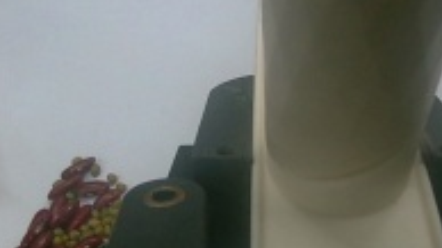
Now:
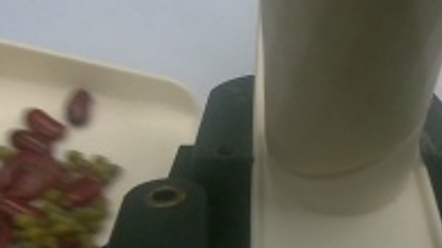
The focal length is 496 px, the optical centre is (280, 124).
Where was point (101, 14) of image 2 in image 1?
out of view
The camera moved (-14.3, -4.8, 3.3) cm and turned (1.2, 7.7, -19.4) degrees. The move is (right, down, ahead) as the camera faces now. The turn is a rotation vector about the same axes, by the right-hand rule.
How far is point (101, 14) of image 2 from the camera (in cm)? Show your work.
In image 1: out of view, so can't triangulate
Estimated depth ~ 23.8 cm
